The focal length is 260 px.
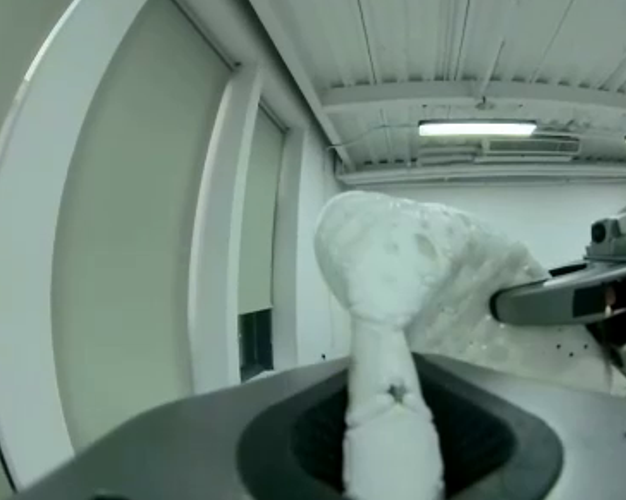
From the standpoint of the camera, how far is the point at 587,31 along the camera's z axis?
30.99 inches

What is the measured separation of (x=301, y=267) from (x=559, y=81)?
9.645 ft

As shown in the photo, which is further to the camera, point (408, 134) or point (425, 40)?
point (408, 134)

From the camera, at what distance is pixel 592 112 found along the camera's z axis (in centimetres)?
150.9

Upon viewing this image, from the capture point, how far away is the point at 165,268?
1.254m

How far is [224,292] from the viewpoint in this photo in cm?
139.4

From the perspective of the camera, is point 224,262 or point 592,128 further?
point 592,128

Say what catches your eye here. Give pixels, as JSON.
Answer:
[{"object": "mat", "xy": [394, 449]}]

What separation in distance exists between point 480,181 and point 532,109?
127.6cm

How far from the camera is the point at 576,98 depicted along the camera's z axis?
4.221ft

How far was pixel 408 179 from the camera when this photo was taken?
10.267ft

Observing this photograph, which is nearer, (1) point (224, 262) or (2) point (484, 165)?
(1) point (224, 262)

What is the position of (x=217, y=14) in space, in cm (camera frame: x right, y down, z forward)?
(-62.6, -126.1, 115.3)

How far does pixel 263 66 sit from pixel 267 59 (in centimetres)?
8.3

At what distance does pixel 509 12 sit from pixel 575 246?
3.235 m

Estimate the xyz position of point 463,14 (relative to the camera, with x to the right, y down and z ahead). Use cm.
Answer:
(87.4, -157.5, 111.1)

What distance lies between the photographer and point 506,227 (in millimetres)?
2777

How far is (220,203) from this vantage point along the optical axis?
1452 millimetres
